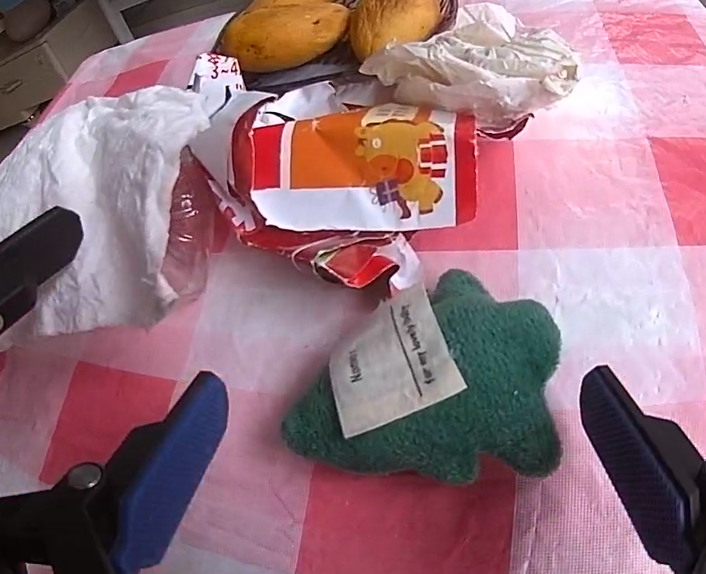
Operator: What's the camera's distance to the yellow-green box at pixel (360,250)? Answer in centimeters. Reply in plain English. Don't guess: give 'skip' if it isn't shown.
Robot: skip
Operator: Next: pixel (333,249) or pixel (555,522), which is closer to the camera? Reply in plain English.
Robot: The closer one is pixel (555,522).
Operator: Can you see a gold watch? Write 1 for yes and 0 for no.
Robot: 0
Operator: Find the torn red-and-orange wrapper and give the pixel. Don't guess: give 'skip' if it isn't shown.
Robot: (357,176)
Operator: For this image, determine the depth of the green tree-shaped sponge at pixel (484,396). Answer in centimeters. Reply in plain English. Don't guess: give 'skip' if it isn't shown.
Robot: That's 10.1 cm.
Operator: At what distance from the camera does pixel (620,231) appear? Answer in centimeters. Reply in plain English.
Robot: That's 13.9 cm.
